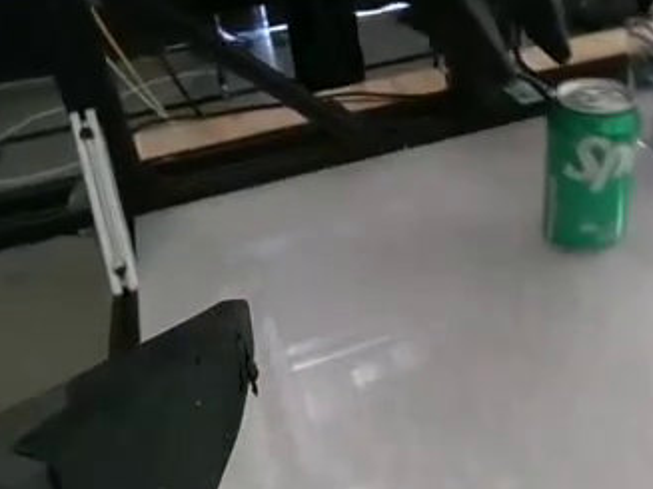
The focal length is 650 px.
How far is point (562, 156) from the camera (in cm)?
46.5
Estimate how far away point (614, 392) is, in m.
0.40
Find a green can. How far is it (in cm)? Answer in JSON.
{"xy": [588, 160], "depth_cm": 45.3}
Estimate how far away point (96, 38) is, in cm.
51.5
